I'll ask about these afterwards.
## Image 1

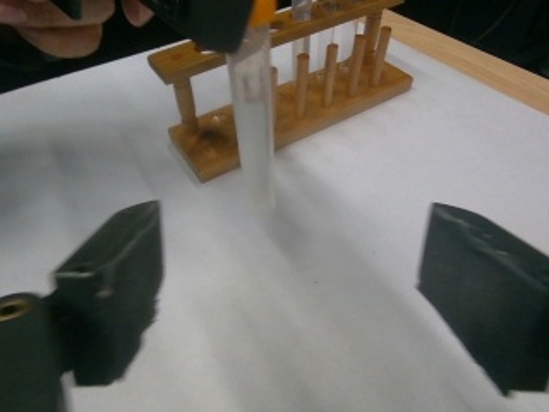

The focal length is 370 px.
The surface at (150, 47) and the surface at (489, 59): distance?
16.9 in
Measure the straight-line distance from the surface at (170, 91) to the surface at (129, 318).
14.4 in
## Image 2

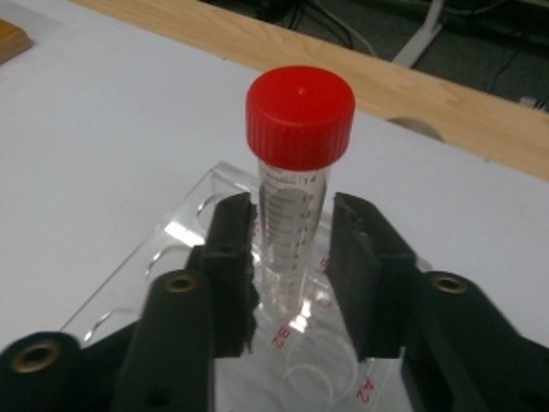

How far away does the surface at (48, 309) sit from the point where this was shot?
6.7 in
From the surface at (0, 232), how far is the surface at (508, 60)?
65.7 in
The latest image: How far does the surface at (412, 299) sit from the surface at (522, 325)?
5.6 in
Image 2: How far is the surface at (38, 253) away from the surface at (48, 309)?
1.3 in
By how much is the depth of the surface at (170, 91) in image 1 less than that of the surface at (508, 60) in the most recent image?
39.8 in
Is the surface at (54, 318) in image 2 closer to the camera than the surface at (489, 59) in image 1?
yes
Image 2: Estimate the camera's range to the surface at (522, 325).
7.0 in
